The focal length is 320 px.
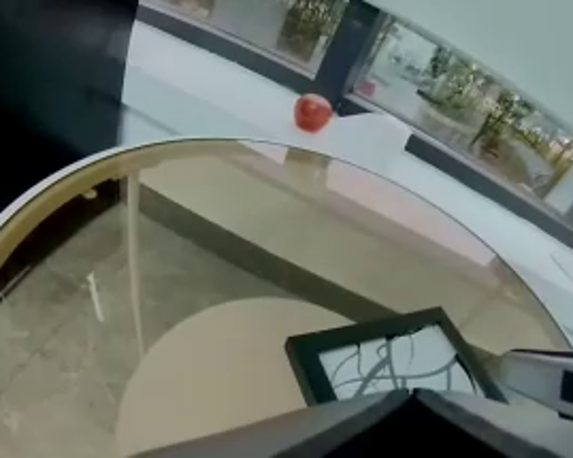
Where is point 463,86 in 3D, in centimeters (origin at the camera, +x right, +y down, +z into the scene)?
(45.8, -40.9, 75.0)

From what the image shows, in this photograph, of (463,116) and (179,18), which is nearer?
(463,116)

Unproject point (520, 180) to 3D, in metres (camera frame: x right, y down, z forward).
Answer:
(0.697, -0.161, 0.793)

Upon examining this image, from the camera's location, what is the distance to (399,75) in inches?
32.13

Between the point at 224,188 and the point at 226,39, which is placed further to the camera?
the point at 226,39

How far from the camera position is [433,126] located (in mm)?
843

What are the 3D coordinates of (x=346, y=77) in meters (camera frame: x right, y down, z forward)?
(0.130, -0.381, 0.766)

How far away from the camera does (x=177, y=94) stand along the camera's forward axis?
0.685m

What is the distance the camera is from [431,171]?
773mm

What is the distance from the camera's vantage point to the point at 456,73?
74.1 cm

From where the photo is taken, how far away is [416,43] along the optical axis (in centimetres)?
75.0

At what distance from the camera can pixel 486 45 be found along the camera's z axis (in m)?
0.538

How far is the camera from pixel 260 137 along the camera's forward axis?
65.1 centimetres

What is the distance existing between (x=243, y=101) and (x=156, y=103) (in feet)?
0.630

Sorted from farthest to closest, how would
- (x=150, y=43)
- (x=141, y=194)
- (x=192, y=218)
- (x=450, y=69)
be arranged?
1. (x=150, y=43)
2. (x=450, y=69)
3. (x=192, y=218)
4. (x=141, y=194)

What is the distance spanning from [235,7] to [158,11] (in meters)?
0.233

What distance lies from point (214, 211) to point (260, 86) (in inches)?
19.47

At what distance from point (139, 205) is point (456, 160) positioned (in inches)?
29.46

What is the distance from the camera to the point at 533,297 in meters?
0.355

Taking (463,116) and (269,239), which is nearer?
(269,239)

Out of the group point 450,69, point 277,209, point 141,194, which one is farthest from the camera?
point 450,69

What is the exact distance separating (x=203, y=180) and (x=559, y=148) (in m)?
0.940

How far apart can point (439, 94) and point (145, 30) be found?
875mm
